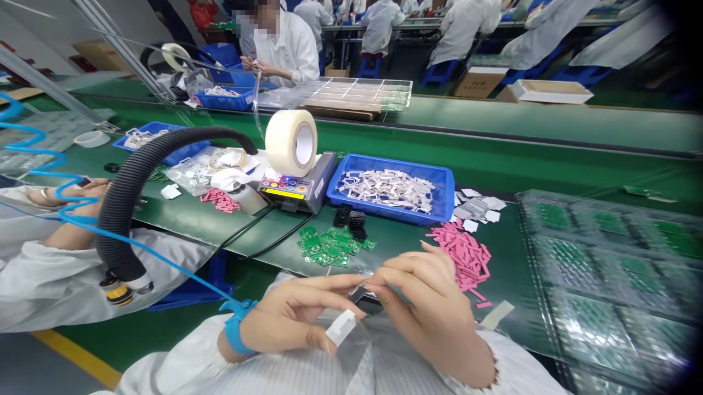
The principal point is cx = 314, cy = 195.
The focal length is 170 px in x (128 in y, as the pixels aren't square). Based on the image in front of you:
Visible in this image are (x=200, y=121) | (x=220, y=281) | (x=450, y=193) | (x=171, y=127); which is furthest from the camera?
(x=200, y=121)

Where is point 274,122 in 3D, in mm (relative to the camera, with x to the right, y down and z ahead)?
(-53, -129, 229)

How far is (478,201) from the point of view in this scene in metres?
0.393

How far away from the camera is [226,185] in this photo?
1.057ft

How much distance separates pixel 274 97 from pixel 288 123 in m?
0.798

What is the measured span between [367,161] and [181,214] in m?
0.530

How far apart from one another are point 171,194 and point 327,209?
0.448 meters

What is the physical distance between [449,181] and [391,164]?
0.133m

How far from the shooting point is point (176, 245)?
0.569 meters

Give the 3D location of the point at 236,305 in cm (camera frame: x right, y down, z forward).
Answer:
(-8.5, 16.2, 18.8)

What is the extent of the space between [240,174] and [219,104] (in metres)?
0.747

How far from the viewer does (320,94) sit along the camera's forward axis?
72.0 cm

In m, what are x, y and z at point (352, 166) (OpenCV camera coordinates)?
(0.108, -0.106, 0.480)

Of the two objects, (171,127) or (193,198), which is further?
(171,127)

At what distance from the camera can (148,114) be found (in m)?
1.797

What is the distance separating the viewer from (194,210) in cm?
46.3

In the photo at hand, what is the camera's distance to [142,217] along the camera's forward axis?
1.502 feet

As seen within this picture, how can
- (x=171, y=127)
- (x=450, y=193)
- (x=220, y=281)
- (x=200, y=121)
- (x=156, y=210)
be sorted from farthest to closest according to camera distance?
(x=200, y=121) > (x=220, y=281) > (x=171, y=127) > (x=156, y=210) > (x=450, y=193)

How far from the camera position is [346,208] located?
0.393 metres

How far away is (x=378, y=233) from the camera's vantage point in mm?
406

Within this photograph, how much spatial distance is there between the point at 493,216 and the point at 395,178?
0.234 meters

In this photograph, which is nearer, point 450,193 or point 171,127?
point 450,193

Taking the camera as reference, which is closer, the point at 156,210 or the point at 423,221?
the point at 423,221
